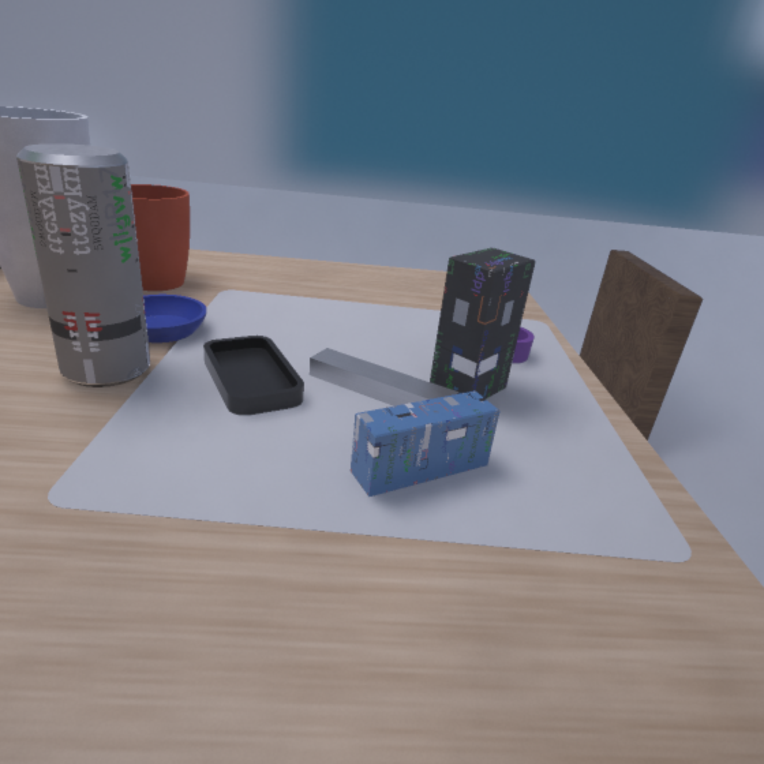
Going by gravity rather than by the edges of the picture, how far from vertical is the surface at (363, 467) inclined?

0°

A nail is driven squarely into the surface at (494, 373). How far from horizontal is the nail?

0°

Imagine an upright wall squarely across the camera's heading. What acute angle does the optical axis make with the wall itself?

62°

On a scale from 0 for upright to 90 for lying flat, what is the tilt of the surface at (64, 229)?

0°

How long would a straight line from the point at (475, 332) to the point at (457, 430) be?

0.08 m

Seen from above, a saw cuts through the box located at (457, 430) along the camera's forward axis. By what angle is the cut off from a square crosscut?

28°

